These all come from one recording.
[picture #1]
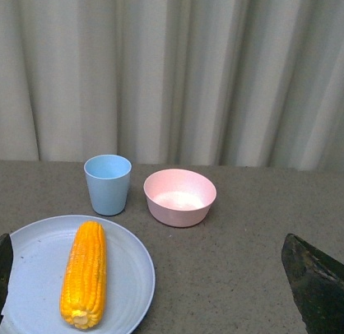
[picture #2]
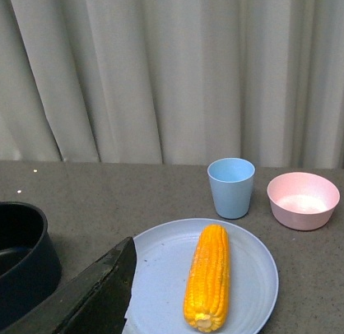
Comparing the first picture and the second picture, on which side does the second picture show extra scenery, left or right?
Left
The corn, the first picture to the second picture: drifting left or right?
Right
